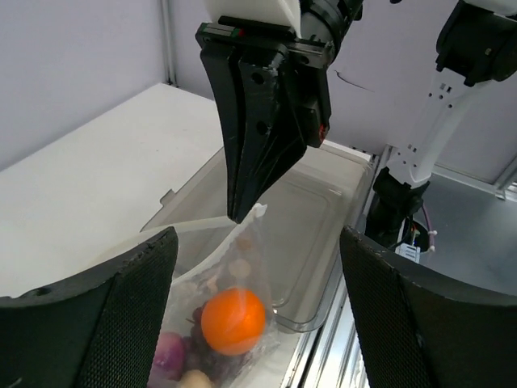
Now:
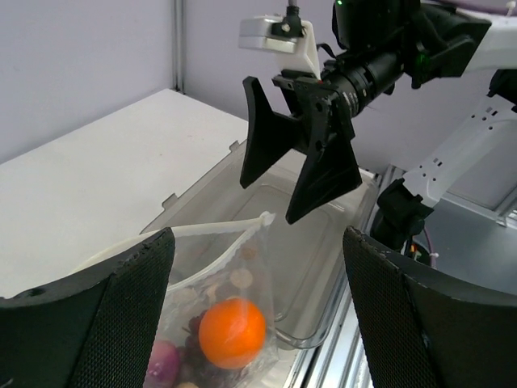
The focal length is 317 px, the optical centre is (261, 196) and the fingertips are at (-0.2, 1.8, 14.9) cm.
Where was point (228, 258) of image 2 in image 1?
[223, 251]
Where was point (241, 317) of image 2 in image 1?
[239, 306]
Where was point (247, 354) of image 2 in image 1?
[248, 340]
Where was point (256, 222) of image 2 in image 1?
[249, 215]
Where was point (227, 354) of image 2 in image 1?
[228, 341]
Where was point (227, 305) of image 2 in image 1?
[226, 295]
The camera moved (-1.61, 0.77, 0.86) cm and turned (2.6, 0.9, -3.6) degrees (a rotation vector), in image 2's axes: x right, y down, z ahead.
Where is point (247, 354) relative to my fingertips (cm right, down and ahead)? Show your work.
Same point in image 1: (248, 340)
Lens distortion: small
Corrected for the turn = (248, 340) rotated by (-2.6, -0.9, 3.6) degrees = (233, 357)
Shift in x = 233 - 247 = -14 px
Pixels from centre = 233 - 261 = -28 px
Depth = (focal length * move right - pixels from centre * move ahead) / shift = (317 * (-1.61) - (-28) * 0.86) / (-14) = (-510.37 - (-24.08)) / (-14) = -486.29 / (-14) = 34.7 cm
Right of the camera = (x - centre x) * depth / focal length = (247 - 261) * 34.7 / 317 = -1.5 cm
Down from the camera = (y - centre y) * depth / focal length = (354 - 196) * 34.7 / 317 = 17.3 cm
Offset = (right, down, depth) - fingertips = (-1.5, 17.3, 34.7) - (-0.2, 1.8, 14.9) = (-1.3, 15.5, 19.8) cm
Between the fingers? no
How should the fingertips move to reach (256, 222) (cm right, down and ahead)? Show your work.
Same point in image 1: (249, 215)
Lens distortion: small
Corrected for the turn = (249, 215) rotated by (-2.6, -0.9, 3.6) degrees = (242, 229)
Shift in x = 242 - 256 = -14 px
Pixels from centre = 242 - 261 = -19 px
Depth = (focal length * move right - pixels from centre * move ahead) / shift = (317 * (-1.61) - (-19) * 0.86) / (-14) = (-510.37 - (-16.34)) / (-14) = -494.03 / (-14) = 35.3 cm
Right of the camera = (x - centre x) * depth / focal length = (256 - 261) * 35.3 / 317 = -0.6 cm
Down from the camera = (y - centre y) * depth / focal length = (222 - 196) * 35.3 / 317 = 2.9 cm
Offset = (right, down, depth) - fingertips = (-0.6, 2.9, 35.3) - (-0.2, 1.8, 14.9) = (-0.4, 1.1, 20.4) cm
Between the fingers? no
